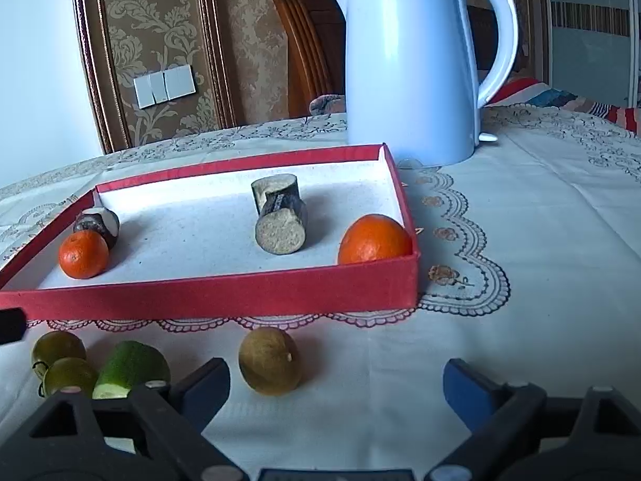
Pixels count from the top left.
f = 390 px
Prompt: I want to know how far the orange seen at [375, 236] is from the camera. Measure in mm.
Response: 202 mm.

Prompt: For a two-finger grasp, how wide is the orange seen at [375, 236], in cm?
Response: 3.6 cm.

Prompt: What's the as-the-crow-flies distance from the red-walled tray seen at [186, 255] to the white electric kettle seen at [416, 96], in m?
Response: 0.271 m.

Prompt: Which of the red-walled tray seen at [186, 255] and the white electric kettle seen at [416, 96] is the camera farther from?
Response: The white electric kettle.

